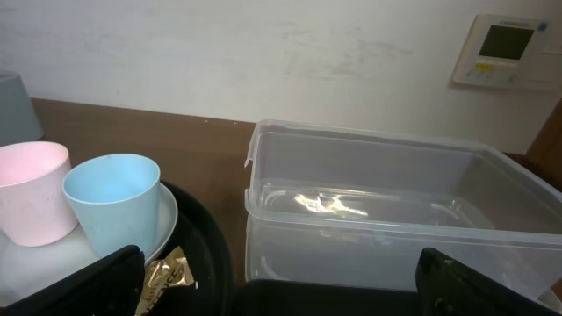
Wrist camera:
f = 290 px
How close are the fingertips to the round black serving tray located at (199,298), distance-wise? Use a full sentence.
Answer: The distance from the fingertips to the round black serving tray located at (199,298) is 19.9 cm.
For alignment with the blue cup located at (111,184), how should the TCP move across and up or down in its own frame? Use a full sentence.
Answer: It's 16.9 cm left and 7.3 cm down in the gripper's frame.
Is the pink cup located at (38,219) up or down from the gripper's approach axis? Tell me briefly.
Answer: It's down.
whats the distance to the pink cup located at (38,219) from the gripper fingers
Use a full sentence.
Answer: Right now, the pink cup located at (38,219) is 27.1 cm from the gripper tips.
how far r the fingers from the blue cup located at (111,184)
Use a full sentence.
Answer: The blue cup located at (111,184) is located 25.4 cm from the end effector's fingertips.
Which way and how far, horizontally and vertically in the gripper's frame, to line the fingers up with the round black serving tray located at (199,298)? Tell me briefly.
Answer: Move 7.2 cm left and 15.1 cm down.
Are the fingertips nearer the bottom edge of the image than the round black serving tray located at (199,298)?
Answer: No.
